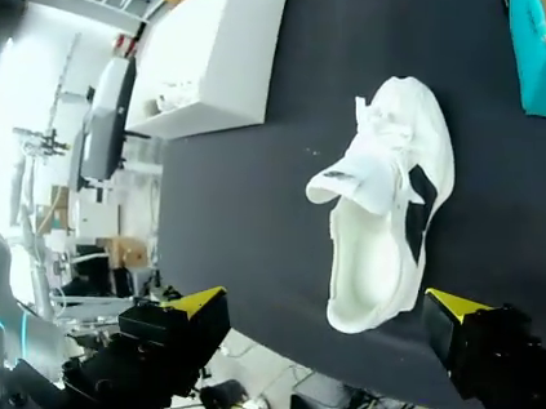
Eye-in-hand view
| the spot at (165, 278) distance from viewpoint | 729mm |
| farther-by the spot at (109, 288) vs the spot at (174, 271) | 2670mm |
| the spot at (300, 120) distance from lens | 420mm |
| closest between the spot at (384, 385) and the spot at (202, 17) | the spot at (384, 385) |
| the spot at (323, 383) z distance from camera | 991mm |
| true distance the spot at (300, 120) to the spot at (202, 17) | 377mm |
